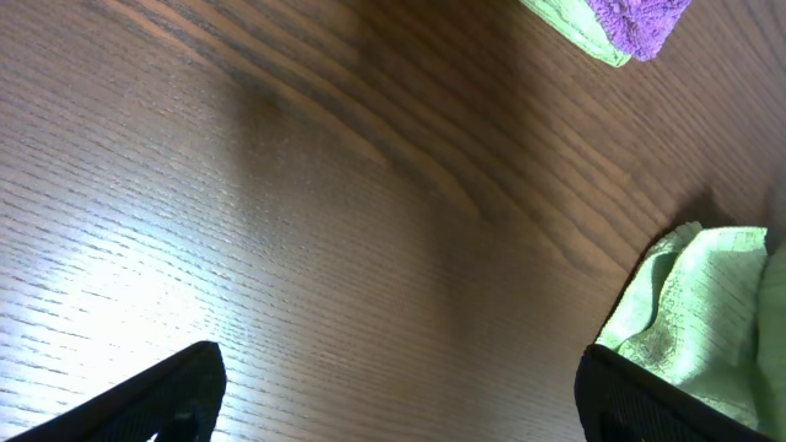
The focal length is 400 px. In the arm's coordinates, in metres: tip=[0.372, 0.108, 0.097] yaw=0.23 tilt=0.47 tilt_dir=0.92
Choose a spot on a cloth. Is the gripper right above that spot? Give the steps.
Cloth: at (700, 306)
Going straight down, the gripper lands at: (313, 254)
Gap right in the image ≈ 0.256 m
Gap up in the image ≈ -0.051 m
Image right, in the arm's axes = (cos(yaw), sin(yaw)) = (cos(0.23), sin(0.23)) = (0.974, 0.228)
Image up, in the arm's axes = (-sin(yaw), cos(yaw)) = (-0.228, 0.974)
Move = gap right * image right + gap up * image up = 0.256 * (0.974, 0.228) + (-0.051) * (-0.228, 0.974) = (0.261, 0.009) m
New position = tip + move = (0.372, 0.108) + (0.261, 0.009) = (0.633, 0.117) m
Length of the move = sqrt(0.261^2 + 0.009^2) = 0.261 m
Lined up (within 0.02 m)? 0.261 >= 0.02, so no
